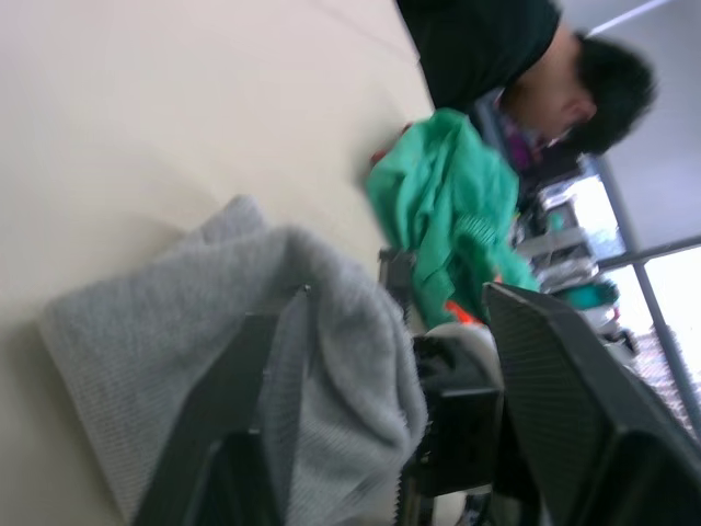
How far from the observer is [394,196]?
30.5 cm

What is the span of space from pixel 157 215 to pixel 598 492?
0.468 feet

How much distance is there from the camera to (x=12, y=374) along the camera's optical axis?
98 mm

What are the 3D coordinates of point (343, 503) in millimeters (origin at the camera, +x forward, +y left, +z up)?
(115, 2, -65)

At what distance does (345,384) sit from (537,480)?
4.6cm

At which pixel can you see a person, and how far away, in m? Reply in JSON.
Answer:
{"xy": [548, 65], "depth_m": 0.924}

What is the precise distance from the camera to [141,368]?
0.312 feet

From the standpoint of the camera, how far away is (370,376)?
4.12 inches

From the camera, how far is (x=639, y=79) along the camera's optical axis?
89.3 cm

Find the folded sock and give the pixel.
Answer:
(197, 362)

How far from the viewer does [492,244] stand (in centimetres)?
34.5

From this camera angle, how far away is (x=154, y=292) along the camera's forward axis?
9.9 cm

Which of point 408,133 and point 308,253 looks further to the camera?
point 408,133

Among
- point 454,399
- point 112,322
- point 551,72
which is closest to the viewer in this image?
point 112,322

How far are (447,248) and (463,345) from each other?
0.17 meters

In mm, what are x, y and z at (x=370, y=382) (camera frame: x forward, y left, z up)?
(105, -5, -29)

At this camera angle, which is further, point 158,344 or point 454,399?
point 454,399

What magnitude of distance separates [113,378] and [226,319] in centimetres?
2.7

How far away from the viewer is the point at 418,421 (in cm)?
12.5
